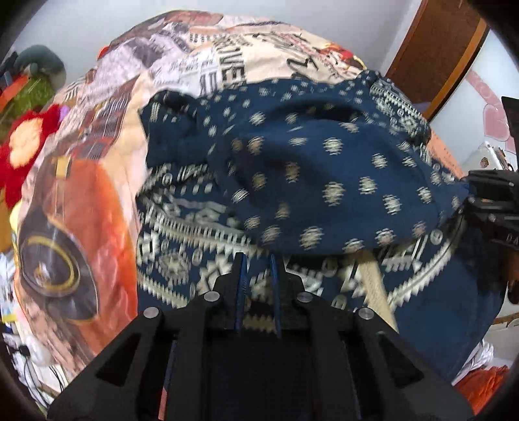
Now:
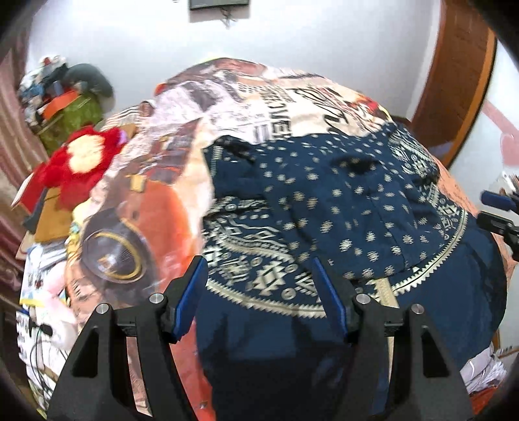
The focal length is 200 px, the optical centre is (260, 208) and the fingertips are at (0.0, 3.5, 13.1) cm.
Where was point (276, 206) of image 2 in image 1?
[222, 171]
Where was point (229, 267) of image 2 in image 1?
[167, 263]
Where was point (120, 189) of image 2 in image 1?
[45, 180]
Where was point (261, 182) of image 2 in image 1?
[204, 142]
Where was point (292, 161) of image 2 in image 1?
[244, 112]
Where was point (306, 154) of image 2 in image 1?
[262, 103]
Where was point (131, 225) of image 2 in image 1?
[58, 223]
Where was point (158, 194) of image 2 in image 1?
[84, 175]
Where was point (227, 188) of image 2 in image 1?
[164, 154]
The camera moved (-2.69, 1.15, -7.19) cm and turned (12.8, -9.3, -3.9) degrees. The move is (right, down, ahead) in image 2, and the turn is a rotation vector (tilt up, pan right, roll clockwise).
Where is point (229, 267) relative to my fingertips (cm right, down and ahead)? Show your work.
Same point in image 1: (167, 263)
Lens distortion: noticeable, but triangulation still works here
Without the rotation = (167, 263) rotated by (-12.8, 9.3, 3.9) degrees = (193, 304)
Disparity in y = 304 − 267 = 37 px
Pixels from centre = 304 − 208 = 96 px
Depth = (focal length × move down − pixels from centre × move ahead) ÷ disparity = (200 × 1.15 − 96 × (-7.19)) ÷ 37 = (230 − (-690.24)) ÷ 37 = 920.24 ÷ 37 = 24.9 cm
Right of the camera ≈ -4.0 cm
Down from the camera ≈ 7.7 cm
Offset = (right, down, depth) − fingertips = (-4.0, 7.7, 24.9) − (0.0, 3.5, 13.1) = (-4.0, 4.2, 11.8) cm
Is that point where the fingertips would close? no
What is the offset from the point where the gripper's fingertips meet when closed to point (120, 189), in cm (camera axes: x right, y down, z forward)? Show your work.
Same point in image 1: (45, 180)
Lens distortion: too large to triangulate
Depth ≈ 26.0 cm
Right of the camera ≈ -22.4 cm
Down from the camera ≈ -3.0 cm
Offset = (right, down, depth) − fingertips = (-22.4, -3.0, 26.0) − (0.0, 3.5, 13.1) = (-22.4, -6.5, 12.9) cm
Is that point where the fingertips would close? no
